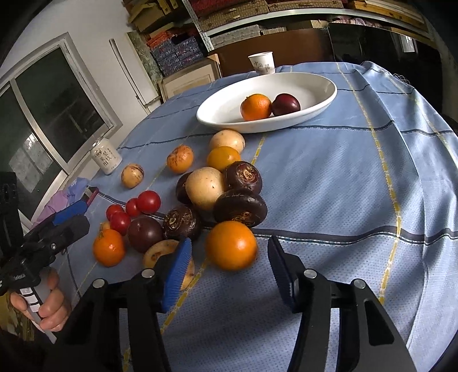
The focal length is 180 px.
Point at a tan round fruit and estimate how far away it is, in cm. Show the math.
Pixel: (204, 186)
Edges: (192, 203), (216, 169)
Apparent size = sqrt((216 - 192)^2 + (203 - 169)^2) = 42 px
True size: about 3.9 cm
Depth = focal length * true size / apparent size = 180 * 3.9 / 42 = 16.7 cm
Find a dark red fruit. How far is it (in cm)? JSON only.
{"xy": [285, 104], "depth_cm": 20.5}
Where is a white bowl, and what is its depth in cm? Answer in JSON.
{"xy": [315, 92], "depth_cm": 26.5}
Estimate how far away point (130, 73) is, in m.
1.121
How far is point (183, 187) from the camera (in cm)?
19.6
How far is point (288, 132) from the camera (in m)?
0.225
